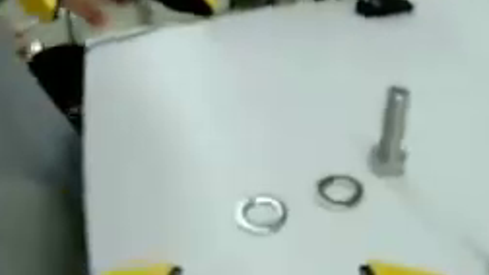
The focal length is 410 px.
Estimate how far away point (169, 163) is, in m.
0.331
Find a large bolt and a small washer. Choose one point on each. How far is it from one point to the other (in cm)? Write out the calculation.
Large bolt: at (389, 155), depth ≈ 29.9 cm
Small washer: at (260, 213), depth ≈ 27.3 cm
Difference across the image ≈ 10.4 cm
Depth difference = 29.9 - 27.3 = 2.6 cm
Distance = sqrt(difference across the image^2 + depth difference^2) = sqrt(10.4^2 + 2.6^2) = 10.7 cm
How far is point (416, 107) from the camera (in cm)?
38.4
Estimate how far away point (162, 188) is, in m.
0.302
